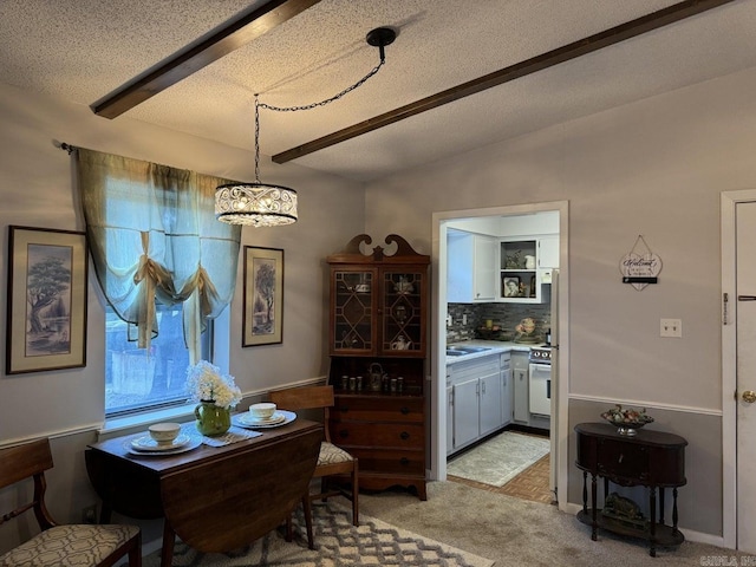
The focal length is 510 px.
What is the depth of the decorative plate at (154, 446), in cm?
234.0
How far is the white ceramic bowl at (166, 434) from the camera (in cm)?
235.2
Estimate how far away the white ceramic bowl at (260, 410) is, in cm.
284.6
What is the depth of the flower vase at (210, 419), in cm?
258.4
